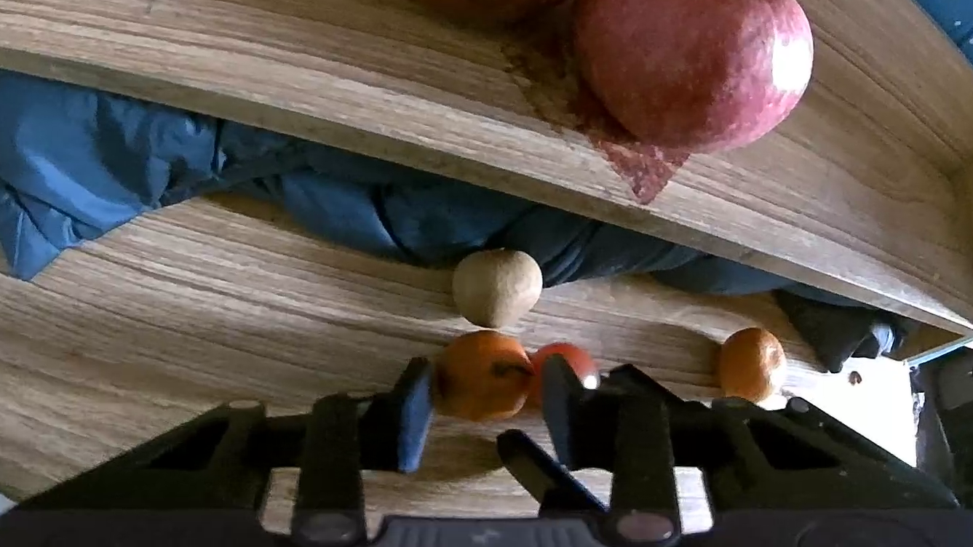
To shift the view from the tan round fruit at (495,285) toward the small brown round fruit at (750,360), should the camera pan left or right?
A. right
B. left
A.
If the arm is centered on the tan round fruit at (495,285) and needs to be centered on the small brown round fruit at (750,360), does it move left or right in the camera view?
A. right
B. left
A.
